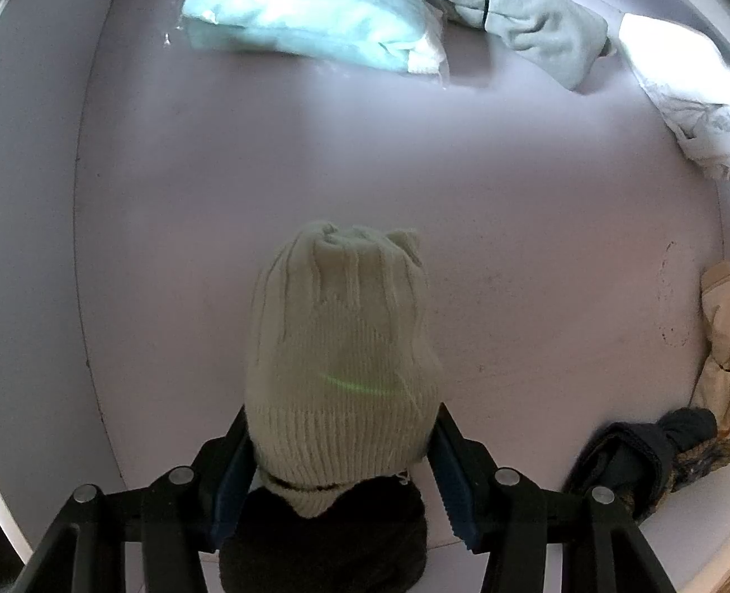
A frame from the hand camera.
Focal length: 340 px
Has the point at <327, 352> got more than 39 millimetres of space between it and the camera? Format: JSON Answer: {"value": true}
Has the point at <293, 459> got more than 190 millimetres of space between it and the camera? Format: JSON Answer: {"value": false}
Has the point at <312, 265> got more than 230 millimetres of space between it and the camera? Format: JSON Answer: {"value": false}
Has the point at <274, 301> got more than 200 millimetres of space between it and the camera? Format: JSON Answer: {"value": false}
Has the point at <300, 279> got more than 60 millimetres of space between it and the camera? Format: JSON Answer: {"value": true}
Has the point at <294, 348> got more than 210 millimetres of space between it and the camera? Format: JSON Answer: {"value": false}
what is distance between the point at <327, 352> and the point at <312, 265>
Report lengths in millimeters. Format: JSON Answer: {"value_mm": 25}
